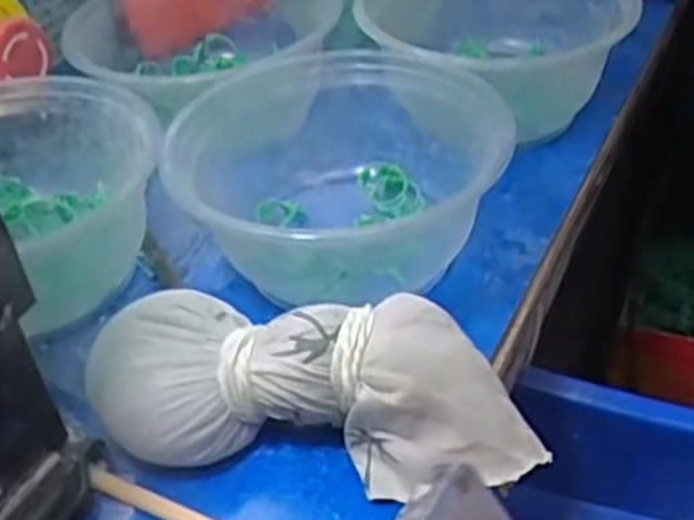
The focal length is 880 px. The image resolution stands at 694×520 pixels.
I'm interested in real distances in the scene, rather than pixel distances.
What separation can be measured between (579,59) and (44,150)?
0.248 metres

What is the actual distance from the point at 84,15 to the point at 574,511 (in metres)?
0.356

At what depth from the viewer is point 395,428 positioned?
28.0 cm

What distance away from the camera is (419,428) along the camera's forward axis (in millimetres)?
278

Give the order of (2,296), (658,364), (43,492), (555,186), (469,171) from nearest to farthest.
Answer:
(2,296) → (43,492) → (469,171) → (555,186) → (658,364)

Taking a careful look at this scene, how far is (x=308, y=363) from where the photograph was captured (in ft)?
0.913

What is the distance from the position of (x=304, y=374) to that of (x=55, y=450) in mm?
89

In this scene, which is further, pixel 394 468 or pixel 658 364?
pixel 658 364

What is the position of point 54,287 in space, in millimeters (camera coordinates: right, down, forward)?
(-113, 11, 344)

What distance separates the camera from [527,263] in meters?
0.369

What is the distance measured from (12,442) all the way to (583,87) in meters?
0.295

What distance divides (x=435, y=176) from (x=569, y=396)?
11.7cm

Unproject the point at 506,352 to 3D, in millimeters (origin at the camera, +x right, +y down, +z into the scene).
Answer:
(62, 36, 341)

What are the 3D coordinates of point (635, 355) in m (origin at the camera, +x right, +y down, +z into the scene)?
(0.203, 0.067, 0.607)

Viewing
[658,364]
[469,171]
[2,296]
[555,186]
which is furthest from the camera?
[658,364]

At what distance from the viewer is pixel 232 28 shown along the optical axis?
518 mm

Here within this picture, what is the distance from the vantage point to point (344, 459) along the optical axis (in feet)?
0.968

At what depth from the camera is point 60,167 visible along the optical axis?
413 millimetres

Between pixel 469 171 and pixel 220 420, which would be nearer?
pixel 220 420

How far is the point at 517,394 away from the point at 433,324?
13.0 centimetres

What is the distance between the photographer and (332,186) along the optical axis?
416mm

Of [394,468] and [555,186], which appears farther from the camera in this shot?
[555,186]

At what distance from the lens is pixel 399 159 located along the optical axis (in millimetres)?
405
